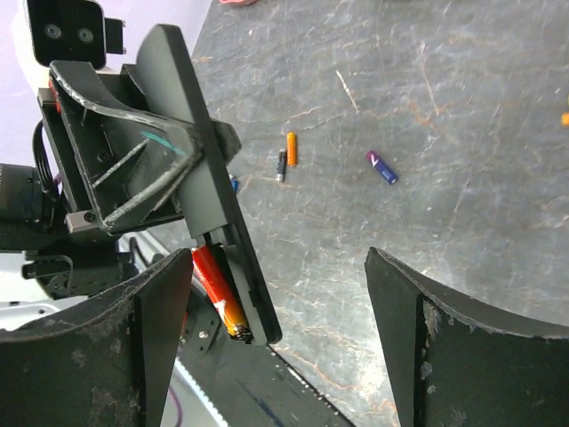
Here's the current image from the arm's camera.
The camera's distance to the spot at 515,104 is greater than its distance to the spot at 479,348 by 22.7 cm.
The camera depth at the spot at 453,170 is 31.6 cm.
The z-distance from the camera to the spot at 230,411 is 43.1 cm.
The 3D distance between the spot at 515,104 and the spot at 453,170 comes to 7.2 cm.
Relative to the spot at 228,252, the spot at 256,81 is further back by 35.8 cm.
A string stretched from the spot at 230,411 to the spot at 256,81 would measure 45.0 cm.
The spot at 388,17 and the spot at 479,348 sit about 41.2 cm from each other.
The camera depth at the spot at 388,17 is 38.7 cm.
